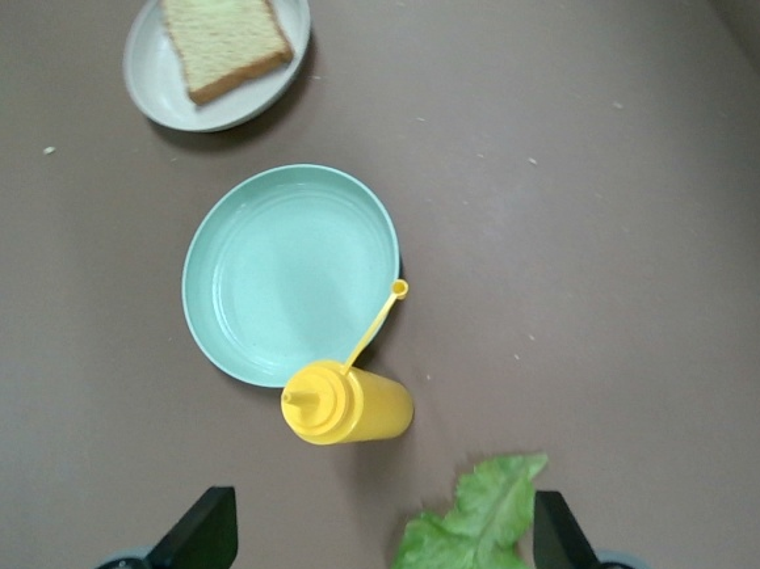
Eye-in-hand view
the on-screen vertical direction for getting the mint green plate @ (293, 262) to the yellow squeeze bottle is down
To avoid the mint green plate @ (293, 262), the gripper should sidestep right.
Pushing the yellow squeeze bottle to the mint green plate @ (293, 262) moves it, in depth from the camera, farther
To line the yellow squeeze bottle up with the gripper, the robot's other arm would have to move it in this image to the right.
